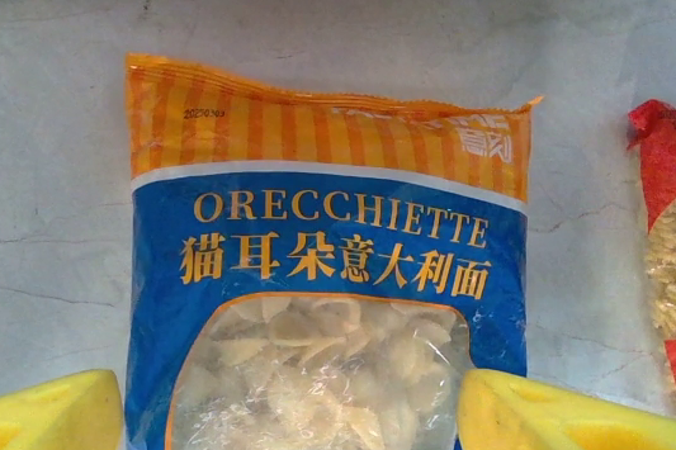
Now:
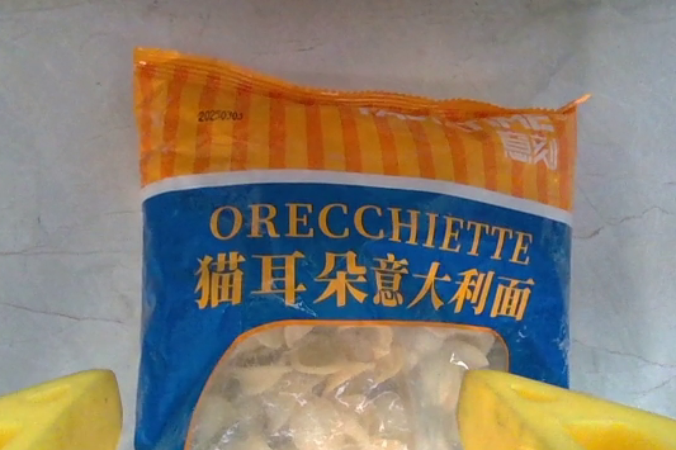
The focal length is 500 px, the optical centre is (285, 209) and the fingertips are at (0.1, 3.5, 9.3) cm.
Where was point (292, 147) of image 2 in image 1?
[268, 141]
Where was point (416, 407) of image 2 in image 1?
[383, 376]
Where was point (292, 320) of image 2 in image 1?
[267, 292]
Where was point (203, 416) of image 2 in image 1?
[186, 379]
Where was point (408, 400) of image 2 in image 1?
[375, 370]
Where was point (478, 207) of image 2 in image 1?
[438, 194]
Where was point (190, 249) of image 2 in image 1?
[176, 231]
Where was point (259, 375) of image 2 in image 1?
[238, 346]
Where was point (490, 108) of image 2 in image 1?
[451, 108]
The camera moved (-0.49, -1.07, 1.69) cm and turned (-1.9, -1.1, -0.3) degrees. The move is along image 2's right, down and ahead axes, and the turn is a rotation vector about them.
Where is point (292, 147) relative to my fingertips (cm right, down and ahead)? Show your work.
Same point in image 1: (268, 141)
Lens distortion: small
Without the rotation = (268, 141) rotated by (1.9, 1.1, 0.3) degrees = (278, 124)
Disparity in y = 124 - 147 = -23 px
Pixels from centre = 124 - 209 = -85 px
Depth = (focal length * move down - pixels from centre * move ahead) / disparity = (500 * (-1.07) - (-85) * 1.69) / (-23) = (-535 - (-143.65)) / (-23) = -391.35 / (-23) = 17.0 cm
Right of the camera = (x - centre x) * depth / focal length = (292 - 285) * 17.0 / 500 = 0.2 cm
Down from the camera = (y - centre y) * depth / focal length = (147 - 209) * 17.0 / 500 = -2.1 cm
Offset = (right, down, depth) - fingertips = (0.2, -2.1, 17.0) - (0.1, 3.5, 9.3) = (0.1, -5.6, 7.7) cm
Between the fingers? no
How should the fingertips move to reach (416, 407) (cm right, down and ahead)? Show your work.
Same point in image 1: (383, 376)
Lens distortion: small
Without the rotation = (383, 376) rotated by (1.9, 1.1, 0.3) degrees = (391, 359)
Disparity in y = 359 - 407 = -48 px
Pixels from centre = 359 - 209 = 150 px
Depth = (focal length * move down - pixels from centre * move ahead) / disparity = (500 * (-1.07) - 150 * 1.69) / (-48) = (-535 - 253.5) / (-48) = -788.5 / (-48) = 16.4 cm
Right of the camera = (x - centre x) * depth / focal length = (416 - 285) * 16.4 / 500 = 4.3 cm
Down from the camera = (y - centre y) * depth / focal length = (407 - 209) * 16.4 / 500 = 6.5 cm
Offset = (right, down, depth) - fingertips = (4.3, 6.5, 16.4) - (0.1, 3.5, 9.3) = (4.2, 3.0, 7.1) cm
Between the fingers? no
